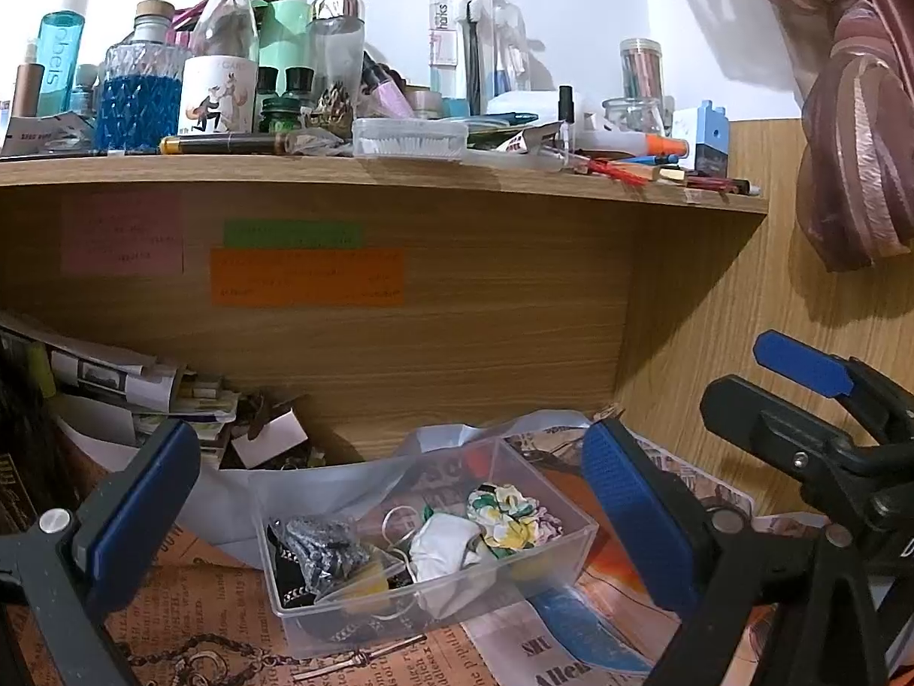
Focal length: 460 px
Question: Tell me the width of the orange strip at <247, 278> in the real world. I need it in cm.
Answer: 5.8 cm

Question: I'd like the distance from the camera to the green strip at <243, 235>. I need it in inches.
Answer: 17.7 in

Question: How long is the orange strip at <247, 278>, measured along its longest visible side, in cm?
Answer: 20.5 cm

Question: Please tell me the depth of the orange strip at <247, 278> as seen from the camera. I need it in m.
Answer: 0.460 m

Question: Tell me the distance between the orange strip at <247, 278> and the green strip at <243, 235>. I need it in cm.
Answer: 4.5 cm

